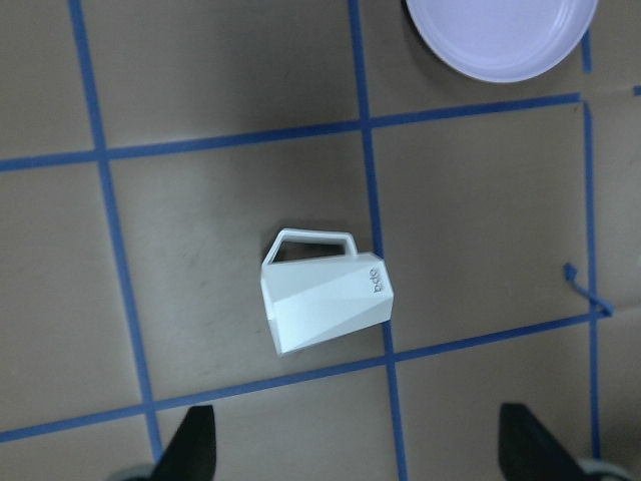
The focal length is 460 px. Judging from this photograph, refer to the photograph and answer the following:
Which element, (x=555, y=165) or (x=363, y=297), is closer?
(x=363, y=297)

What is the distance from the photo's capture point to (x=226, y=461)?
462mm

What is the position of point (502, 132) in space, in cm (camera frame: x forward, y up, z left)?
(46.8, 10.8, -17.9)

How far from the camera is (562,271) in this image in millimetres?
505

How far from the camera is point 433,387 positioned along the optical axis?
0.494 meters

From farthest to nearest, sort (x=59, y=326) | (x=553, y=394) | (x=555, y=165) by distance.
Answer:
(x=553, y=394) → (x=555, y=165) → (x=59, y=326)

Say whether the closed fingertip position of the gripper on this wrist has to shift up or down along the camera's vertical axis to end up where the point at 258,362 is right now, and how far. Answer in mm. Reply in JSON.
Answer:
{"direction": "down", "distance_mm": 61}

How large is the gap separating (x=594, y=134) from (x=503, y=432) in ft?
1.474

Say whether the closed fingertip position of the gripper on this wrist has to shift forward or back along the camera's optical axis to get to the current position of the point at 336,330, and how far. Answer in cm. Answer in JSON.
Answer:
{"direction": "forward", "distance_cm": 23.2}

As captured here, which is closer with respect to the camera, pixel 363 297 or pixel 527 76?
pixel 363 297

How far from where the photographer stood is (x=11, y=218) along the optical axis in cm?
39.3

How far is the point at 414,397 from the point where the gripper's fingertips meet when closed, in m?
0.358

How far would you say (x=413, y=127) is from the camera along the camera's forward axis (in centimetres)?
44.9

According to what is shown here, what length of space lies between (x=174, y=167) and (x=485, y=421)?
42.1 centimetres

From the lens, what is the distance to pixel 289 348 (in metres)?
0.379

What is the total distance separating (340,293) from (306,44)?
0.226 meters

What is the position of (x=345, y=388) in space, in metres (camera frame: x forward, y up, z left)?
(0.475, -0.152, -0.021)

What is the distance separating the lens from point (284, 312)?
14.67 inches

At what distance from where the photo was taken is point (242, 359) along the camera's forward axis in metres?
0.449

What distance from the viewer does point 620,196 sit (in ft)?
1.659

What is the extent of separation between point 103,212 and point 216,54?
171mm

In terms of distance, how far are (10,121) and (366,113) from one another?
30.6cm

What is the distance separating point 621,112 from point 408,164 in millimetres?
245

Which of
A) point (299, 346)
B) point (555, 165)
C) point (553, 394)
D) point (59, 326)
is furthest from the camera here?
point (553, 394)

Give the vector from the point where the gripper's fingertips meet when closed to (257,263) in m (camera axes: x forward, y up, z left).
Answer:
(0.278, 0.036, 0.075)

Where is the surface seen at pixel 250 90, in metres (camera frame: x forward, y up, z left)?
(0.416, 0.134, 0.066)

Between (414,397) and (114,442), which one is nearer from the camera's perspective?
(114,442)
